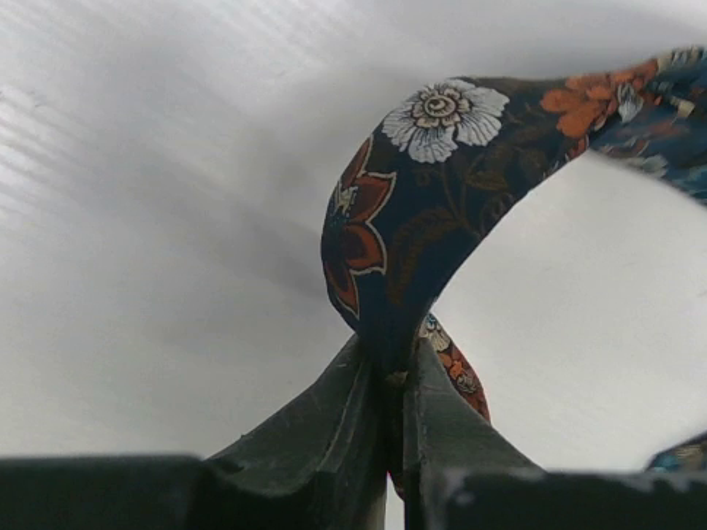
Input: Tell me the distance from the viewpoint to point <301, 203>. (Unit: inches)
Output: Somewhere near 7.1 inches.
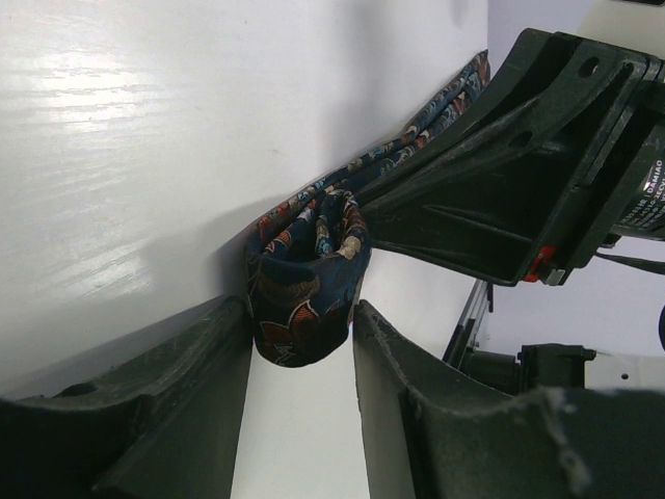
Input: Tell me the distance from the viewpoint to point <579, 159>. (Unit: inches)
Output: Somewhere near 7.3 inches.
